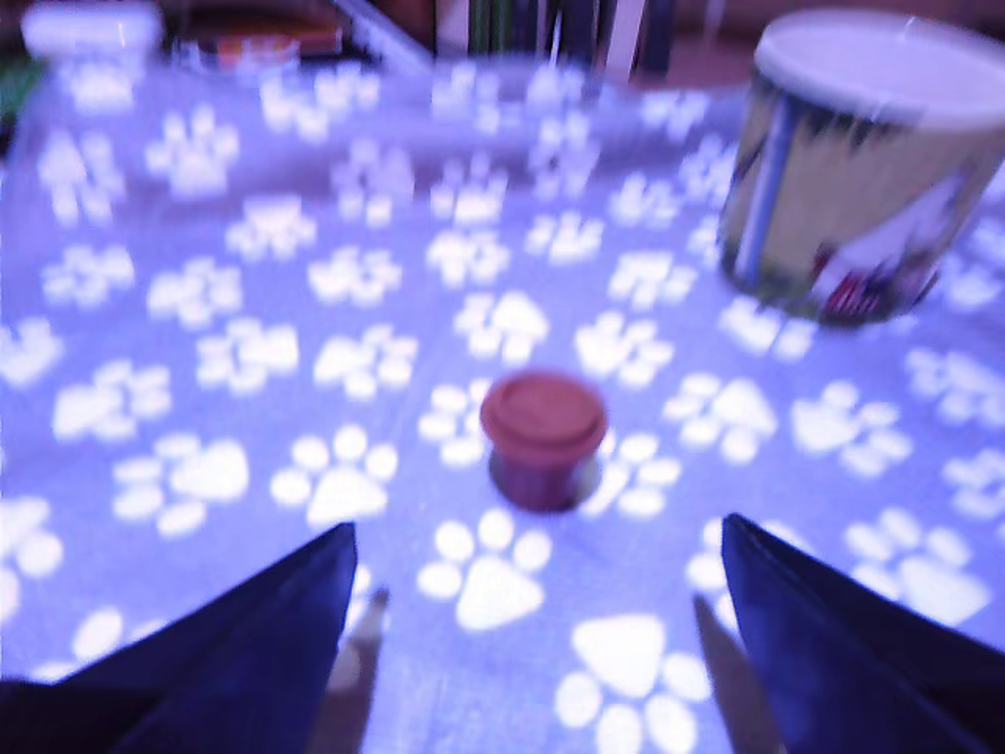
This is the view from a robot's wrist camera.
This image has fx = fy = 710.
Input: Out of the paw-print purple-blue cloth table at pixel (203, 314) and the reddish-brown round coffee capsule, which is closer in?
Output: the reddish-brown round coffee capsule
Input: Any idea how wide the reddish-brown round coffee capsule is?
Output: roughly 28 mm
